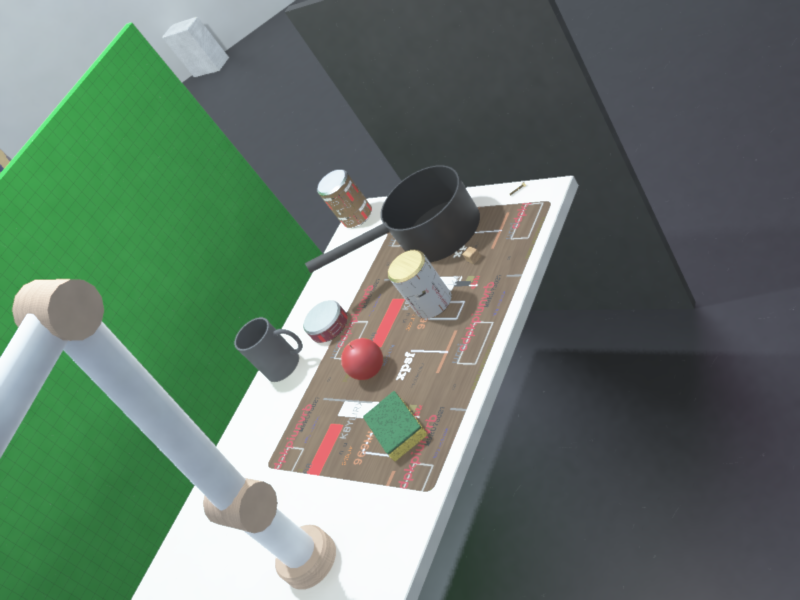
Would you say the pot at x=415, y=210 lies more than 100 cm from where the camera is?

Yes

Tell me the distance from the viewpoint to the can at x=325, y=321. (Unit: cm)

172 cm

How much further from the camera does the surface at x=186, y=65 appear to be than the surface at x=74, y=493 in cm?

304 cm

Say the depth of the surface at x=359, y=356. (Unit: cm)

156 cm

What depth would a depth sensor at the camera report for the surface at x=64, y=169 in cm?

171 cm

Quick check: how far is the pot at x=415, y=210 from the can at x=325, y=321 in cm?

30 cm

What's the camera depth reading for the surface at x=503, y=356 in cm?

148 cm

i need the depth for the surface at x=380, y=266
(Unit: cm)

180 cm

